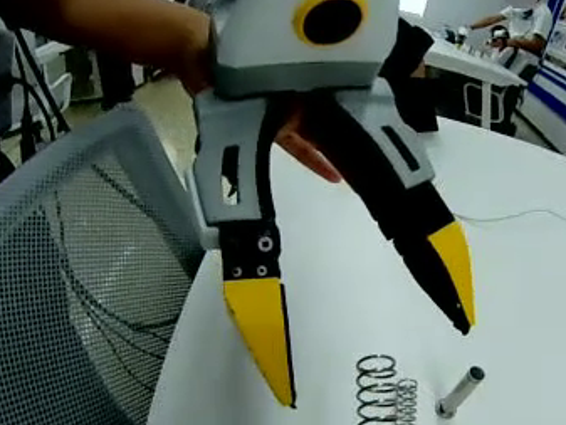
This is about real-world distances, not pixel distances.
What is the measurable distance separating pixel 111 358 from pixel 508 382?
34.6 cm

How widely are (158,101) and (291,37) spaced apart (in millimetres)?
3401

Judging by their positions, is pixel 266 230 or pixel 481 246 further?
pixel 481 246

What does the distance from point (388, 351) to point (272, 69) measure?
226 millimetres

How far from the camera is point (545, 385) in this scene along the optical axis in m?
0.217

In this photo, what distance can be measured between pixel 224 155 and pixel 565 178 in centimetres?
75.3

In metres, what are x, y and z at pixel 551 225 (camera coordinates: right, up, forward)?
(0.399, -0.003, 0.423)

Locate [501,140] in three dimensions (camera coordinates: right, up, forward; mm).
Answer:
(480, 189, 691)

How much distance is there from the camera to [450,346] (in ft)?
0.849

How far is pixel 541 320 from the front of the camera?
10.96 inches

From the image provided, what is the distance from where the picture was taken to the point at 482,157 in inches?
23.20

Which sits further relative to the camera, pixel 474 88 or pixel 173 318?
pixel 474 88

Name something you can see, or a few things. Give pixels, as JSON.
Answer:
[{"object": "grey mesh chair", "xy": [27, 375]}]

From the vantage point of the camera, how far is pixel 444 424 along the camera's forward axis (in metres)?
0.202

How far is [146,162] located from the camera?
31.1cm

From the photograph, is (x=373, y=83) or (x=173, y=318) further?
(x=173, y=318)

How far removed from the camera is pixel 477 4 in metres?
3.398

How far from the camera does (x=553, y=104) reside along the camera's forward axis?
2.992 m
